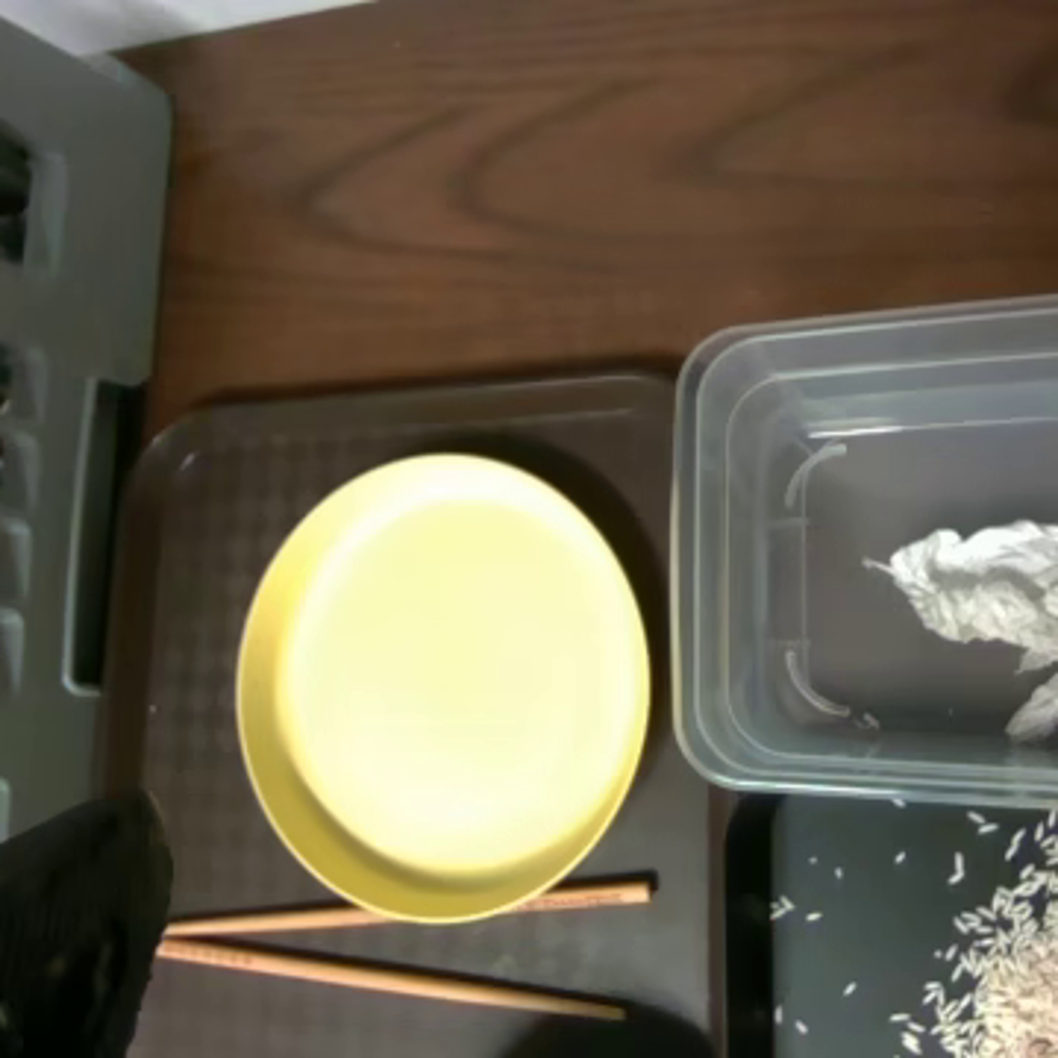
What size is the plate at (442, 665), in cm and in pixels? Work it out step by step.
Physical span ≈ 18.6 cm
Edge pixels: (443, 456), (443, 921)
Span in the image = 921 - 456 = 465 px
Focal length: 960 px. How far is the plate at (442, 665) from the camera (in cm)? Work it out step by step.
Distance from the camera = focal length · physical span / span in the image = 960 · 18.6 / 465 = 38.4 cm
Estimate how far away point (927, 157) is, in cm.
37.4
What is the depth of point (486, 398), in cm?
41.3
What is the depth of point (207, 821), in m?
0.43
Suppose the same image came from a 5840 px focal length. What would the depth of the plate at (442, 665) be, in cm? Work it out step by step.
Distance from the camera = focal length · physical span / span in the image = 5840 · 18.6 / 465 = 233.6 cm
